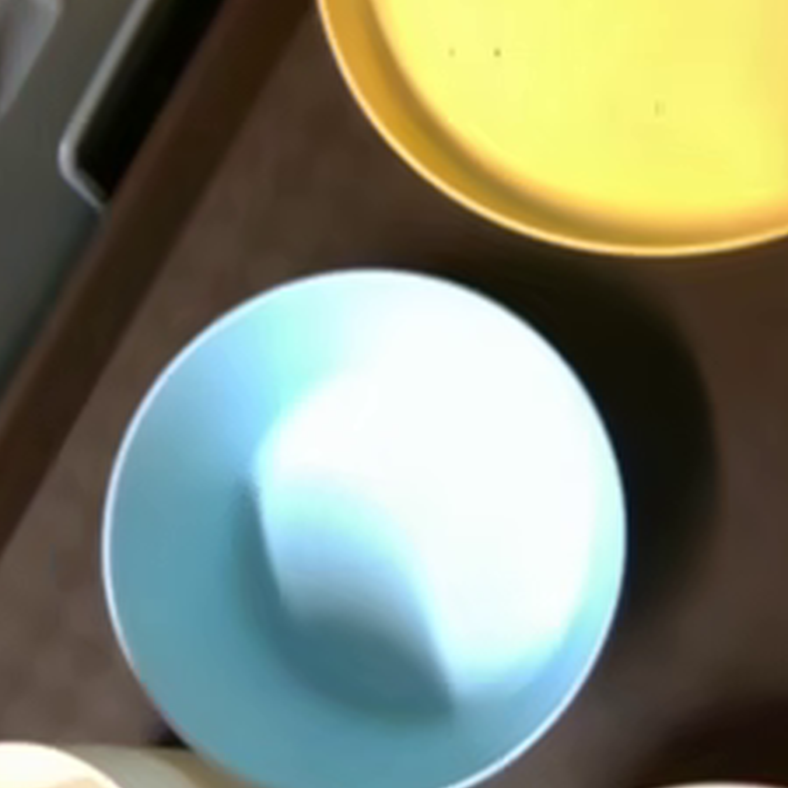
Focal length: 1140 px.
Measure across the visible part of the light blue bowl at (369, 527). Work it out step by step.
True span: about 12.0 cm
Edge pixels: (216, 762), (513, 316)
Span in pixels = sqrt((513 - 216)^2 + (762 - 316)^2) = 536 px
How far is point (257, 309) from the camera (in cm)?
25.9
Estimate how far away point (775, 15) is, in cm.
28.8
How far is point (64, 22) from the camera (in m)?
0.272
